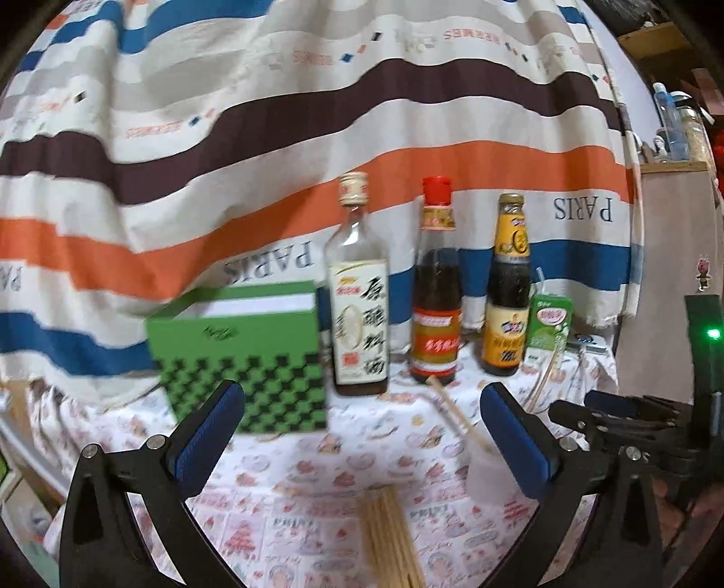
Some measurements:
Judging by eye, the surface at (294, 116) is 10.3 inches from the camera.
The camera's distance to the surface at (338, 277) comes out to 11.2 inches.
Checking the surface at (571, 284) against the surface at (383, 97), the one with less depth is the surface at (383, 97).
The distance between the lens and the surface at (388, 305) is 13.2 inches.
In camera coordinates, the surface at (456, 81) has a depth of 10.4 inches.
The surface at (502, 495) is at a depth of 10.2 inches.
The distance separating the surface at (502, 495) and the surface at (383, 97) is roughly 20.4 inches.
